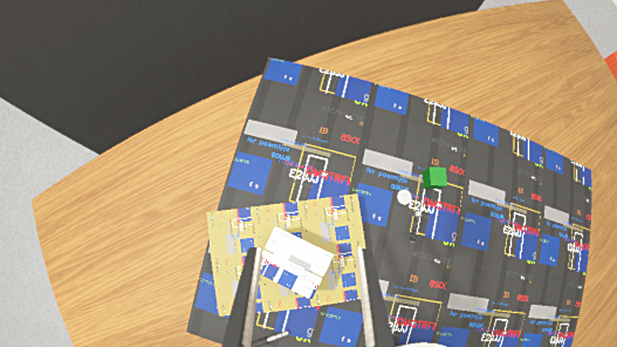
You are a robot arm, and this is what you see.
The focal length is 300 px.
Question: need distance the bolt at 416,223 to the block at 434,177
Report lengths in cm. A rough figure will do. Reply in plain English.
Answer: The actual distance between the bolt at 416,223 and the block at 434,177 is close to 7 centimetres.

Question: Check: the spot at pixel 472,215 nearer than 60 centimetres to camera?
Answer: Yes

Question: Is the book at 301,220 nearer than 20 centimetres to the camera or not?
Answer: No

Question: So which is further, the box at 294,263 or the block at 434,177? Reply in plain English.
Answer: Ranking the box at 294,263 and the block at 434,177 by depth, the farther comes out as the block.

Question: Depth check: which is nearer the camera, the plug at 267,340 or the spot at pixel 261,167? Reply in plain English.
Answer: When the plug at 267,340 and the spot at pixel 261,167 are compared by distance to the camera, the closer is the plug at 267,340.

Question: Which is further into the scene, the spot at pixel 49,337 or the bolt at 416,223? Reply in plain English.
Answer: In this photo, of the spot at pixel 49,337 and the bolt at 416,223, the more distant one is the spot at pixel 49,337.

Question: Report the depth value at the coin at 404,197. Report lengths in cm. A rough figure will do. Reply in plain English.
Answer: By my estimate, the coin at 404,197 is 41 centimetres from the camera.

